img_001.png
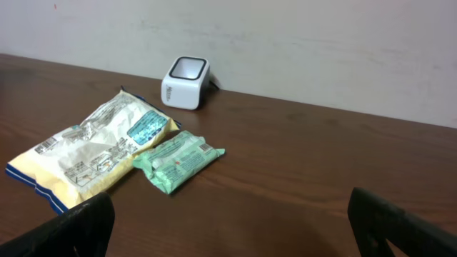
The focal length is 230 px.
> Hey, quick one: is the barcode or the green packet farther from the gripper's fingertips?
the barcode
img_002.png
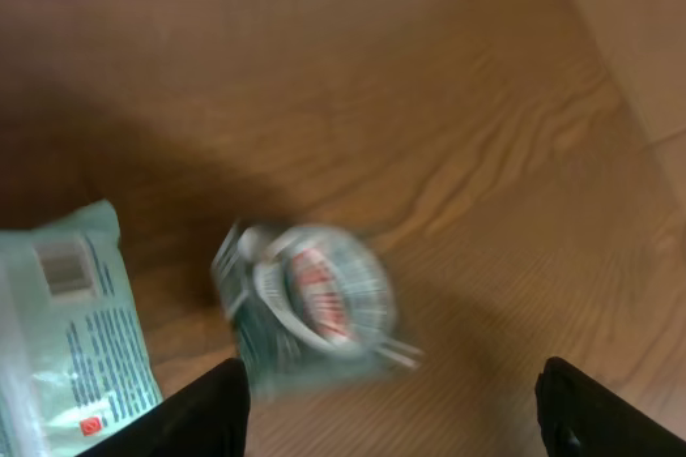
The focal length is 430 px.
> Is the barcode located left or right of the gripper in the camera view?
left
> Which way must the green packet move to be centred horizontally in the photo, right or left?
right
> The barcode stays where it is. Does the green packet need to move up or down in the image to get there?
up
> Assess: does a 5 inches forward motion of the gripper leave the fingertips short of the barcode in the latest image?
no
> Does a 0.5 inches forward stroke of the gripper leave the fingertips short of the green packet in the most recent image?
yes
